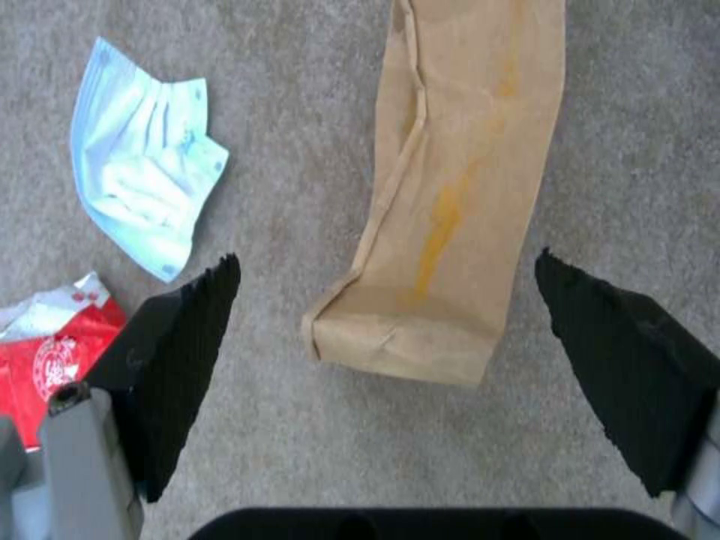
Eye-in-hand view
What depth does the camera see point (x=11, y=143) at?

34.4 centimeters

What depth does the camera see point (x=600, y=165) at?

21.1 centimeters

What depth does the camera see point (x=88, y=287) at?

27.3 centimeters

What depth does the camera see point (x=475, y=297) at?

15.7 centimeters

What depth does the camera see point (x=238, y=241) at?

27.0 centimeters

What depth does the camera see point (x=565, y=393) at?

20.7 centimeters

